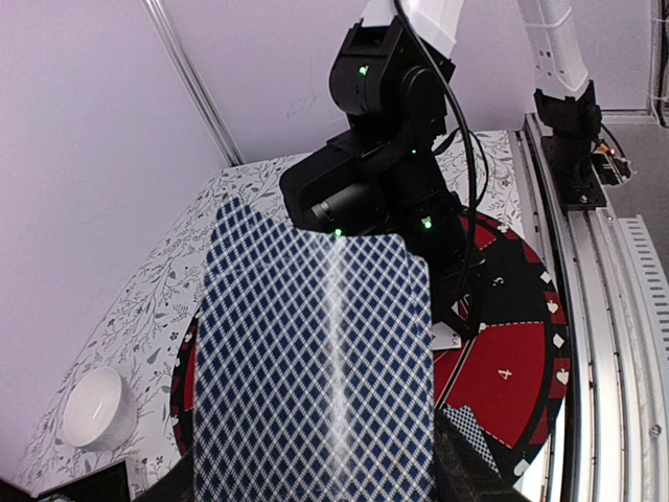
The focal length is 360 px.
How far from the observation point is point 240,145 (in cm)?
90.9

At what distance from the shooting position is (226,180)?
2.750ft

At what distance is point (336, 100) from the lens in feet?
0.834

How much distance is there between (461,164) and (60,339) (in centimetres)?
77.5

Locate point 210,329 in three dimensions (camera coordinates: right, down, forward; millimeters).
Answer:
(-27, 19, 75)

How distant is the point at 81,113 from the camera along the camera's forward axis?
0.536 m

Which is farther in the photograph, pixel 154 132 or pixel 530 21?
pixel 154 132

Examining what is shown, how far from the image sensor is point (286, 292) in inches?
3.46

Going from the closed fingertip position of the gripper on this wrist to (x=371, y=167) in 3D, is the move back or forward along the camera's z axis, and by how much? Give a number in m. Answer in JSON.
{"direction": "forward", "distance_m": 0.143}

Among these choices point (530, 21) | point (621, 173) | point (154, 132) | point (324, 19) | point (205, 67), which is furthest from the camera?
point (205, 67)

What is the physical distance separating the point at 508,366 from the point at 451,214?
0.518ft

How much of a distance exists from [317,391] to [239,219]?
1.87 inches

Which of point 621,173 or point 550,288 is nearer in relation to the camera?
point 550,288

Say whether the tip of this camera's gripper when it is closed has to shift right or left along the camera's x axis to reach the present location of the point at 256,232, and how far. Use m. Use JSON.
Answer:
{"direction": "left", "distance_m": 0.020}

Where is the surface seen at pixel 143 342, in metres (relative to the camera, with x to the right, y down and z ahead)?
(-0.298, 0.153, 0.499)

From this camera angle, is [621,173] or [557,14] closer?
[557,14]

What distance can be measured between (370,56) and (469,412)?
0.296m

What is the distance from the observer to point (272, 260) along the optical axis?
9.1 cm

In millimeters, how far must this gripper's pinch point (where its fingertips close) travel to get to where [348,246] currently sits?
53

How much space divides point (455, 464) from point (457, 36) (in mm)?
702

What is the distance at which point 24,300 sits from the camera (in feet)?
1.459

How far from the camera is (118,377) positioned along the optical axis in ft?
1.218

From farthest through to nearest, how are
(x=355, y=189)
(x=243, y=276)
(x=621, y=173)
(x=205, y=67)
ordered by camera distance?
(x=205, y=67) > (x=621, y=173) > (x=355, y=189) > (x=243, y=276)

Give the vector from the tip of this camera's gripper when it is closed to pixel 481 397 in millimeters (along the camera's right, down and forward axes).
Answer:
(136, 86, 191)

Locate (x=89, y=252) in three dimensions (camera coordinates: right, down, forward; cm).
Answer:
(-46.1, 1.2, 57.1)

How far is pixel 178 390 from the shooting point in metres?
0.406

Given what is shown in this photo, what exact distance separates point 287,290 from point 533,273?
363mm
